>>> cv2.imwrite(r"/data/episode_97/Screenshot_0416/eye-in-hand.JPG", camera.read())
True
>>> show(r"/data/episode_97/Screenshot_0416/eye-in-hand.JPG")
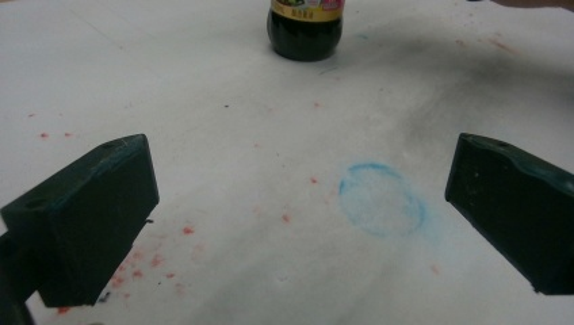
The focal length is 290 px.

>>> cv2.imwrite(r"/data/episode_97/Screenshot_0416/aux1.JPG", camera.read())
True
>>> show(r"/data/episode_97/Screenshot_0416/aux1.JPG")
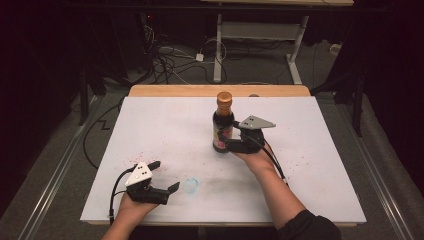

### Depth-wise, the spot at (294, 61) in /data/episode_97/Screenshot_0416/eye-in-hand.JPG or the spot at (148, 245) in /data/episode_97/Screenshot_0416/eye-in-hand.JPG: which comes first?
the spot at (148, 245) in /data/episode_97/Screenshot_0416/eye-in-hand.JPG

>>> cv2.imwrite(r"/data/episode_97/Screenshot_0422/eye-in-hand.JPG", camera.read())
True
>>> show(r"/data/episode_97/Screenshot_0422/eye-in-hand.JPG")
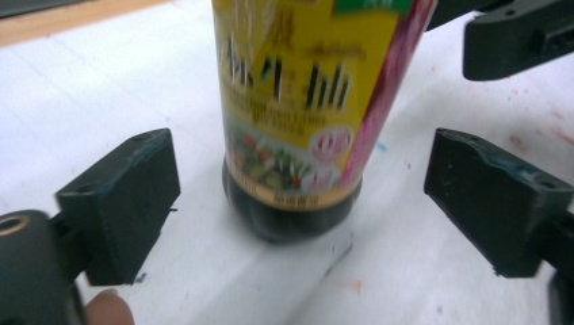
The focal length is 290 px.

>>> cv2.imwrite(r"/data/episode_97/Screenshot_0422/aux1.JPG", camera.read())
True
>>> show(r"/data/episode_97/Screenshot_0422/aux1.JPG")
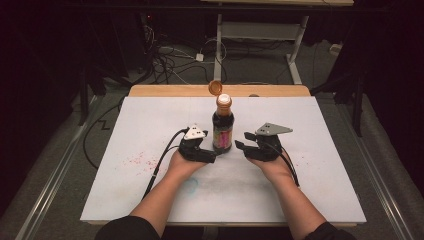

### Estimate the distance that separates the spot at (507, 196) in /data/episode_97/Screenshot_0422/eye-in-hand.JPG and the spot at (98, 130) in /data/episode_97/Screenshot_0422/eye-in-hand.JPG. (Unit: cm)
approx. 23.2 centimetres

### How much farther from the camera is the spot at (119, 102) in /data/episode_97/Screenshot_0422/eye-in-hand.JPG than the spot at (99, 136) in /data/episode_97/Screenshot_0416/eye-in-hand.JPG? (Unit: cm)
4.7 centimetres

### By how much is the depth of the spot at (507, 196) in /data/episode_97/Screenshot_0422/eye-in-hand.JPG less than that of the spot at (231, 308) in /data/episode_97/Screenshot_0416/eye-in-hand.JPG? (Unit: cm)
7.9 centimetres

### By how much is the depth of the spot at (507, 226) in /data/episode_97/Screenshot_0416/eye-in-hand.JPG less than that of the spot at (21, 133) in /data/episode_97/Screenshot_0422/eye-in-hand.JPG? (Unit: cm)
9.7 centimetres

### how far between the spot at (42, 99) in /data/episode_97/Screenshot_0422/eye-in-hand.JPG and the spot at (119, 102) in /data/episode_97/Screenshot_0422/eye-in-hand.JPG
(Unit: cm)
approx. 5.5 centimetres

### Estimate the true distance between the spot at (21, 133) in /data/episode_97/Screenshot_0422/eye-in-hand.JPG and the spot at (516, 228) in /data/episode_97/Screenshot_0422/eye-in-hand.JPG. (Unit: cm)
approx. 23.1 centimetres

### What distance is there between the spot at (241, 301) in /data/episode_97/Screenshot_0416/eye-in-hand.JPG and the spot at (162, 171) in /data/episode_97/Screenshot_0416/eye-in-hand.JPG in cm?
approx. 9.7 centimetres

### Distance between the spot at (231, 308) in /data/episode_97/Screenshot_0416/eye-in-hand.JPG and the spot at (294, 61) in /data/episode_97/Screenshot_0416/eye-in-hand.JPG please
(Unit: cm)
approx. 23.4 centimetres

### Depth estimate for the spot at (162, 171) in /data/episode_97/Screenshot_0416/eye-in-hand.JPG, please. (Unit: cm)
approx. 19.1 centimetres

